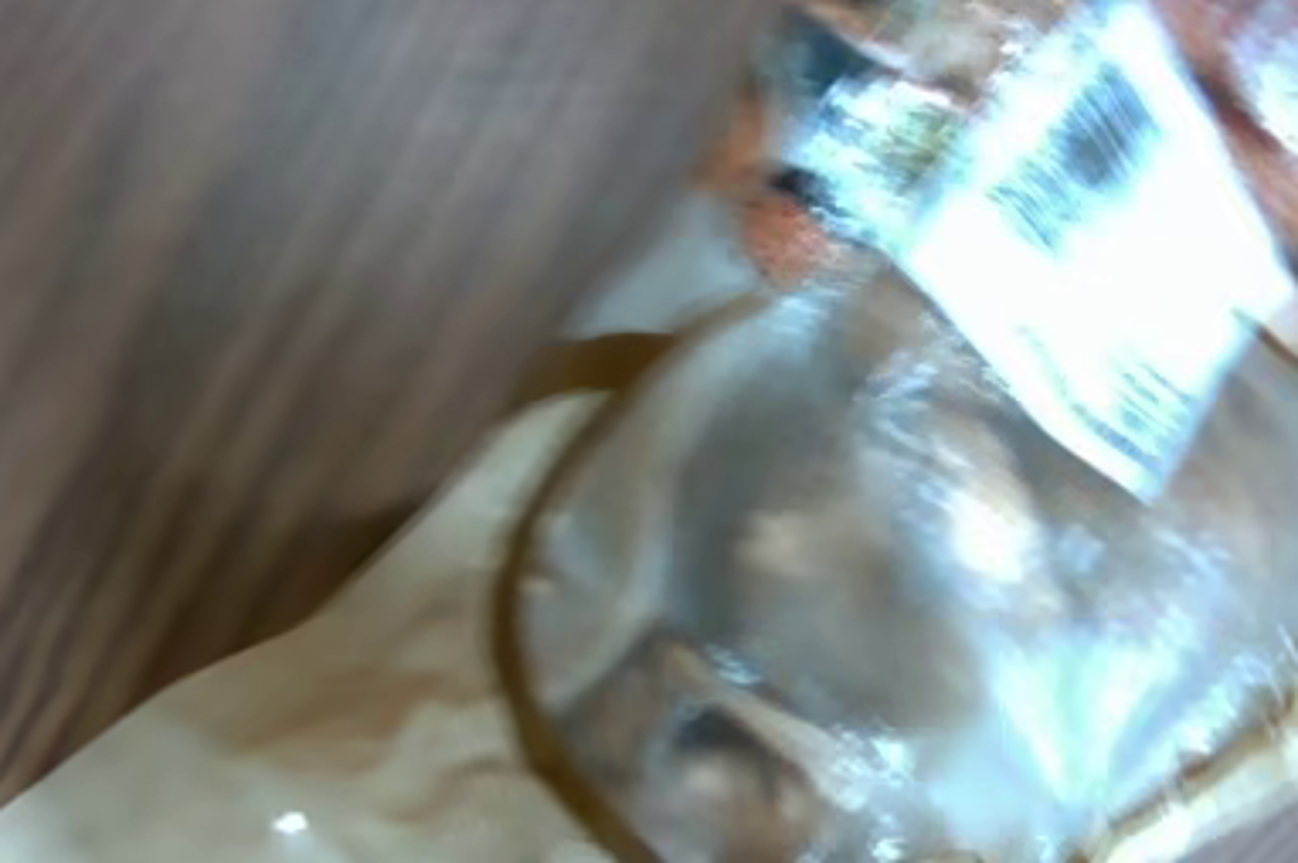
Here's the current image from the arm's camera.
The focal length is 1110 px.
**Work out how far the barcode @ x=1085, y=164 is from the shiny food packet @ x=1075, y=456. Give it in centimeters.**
3.6 cm

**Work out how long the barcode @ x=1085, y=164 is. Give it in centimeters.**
2.0 cm

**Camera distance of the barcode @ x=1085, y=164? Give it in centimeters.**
13.0 cm

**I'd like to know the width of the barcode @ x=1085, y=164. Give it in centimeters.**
1.1 cm

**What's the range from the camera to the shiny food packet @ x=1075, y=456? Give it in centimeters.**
14.3 cm

